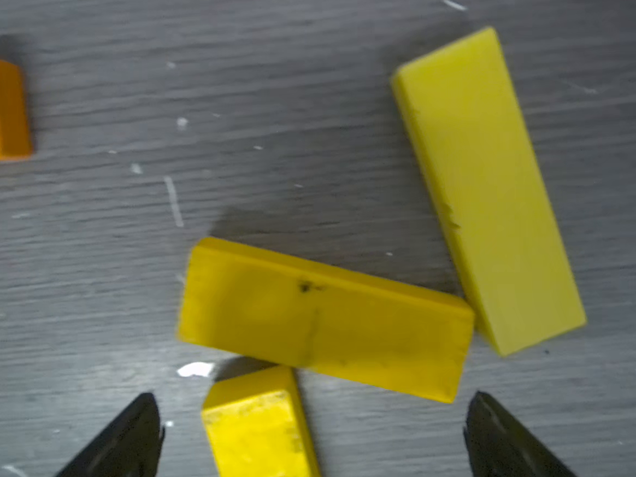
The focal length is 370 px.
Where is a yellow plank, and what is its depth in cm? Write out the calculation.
Location: (454, 92)
Edges: (440, 49), (541, 340)
Apparent size = √((541 − 440)² + (340 − 49)²) = 308 px
True size ≈ 8.8 cm
Distance = focal length × true size / apparent size = 370 × 8.8 / 308 = 10.6 cm
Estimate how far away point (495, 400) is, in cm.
8.8
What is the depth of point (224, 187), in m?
0.124
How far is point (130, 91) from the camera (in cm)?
12.1
